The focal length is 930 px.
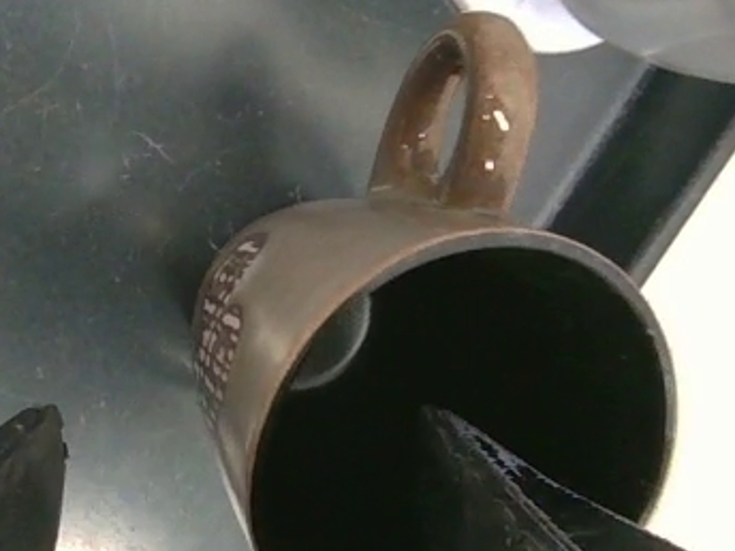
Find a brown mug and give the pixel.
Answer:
[462,400]

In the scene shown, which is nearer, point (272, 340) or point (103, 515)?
point (272, 340)

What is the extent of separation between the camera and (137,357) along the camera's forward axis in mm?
198

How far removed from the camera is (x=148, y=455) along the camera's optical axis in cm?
20.4

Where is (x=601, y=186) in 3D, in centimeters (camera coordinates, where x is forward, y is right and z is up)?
(22.8, 5.4, 2.1)

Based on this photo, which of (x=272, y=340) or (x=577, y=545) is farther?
(x=272, y=340)

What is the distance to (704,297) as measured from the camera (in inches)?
10.09

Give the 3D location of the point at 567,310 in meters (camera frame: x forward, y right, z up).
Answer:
(0.154, 0.031, -0.006)

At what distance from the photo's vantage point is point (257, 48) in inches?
7.61

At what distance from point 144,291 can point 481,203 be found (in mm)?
88

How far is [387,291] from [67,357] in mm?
71

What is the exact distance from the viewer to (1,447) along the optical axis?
113mm

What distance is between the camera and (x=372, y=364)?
20.7 cm

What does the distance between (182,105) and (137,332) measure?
0.049 metres

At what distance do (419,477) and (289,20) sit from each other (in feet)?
0.327

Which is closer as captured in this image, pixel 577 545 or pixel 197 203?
pixel 577 545

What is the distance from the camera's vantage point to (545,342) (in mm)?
163

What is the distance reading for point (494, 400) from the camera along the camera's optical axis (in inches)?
6.92
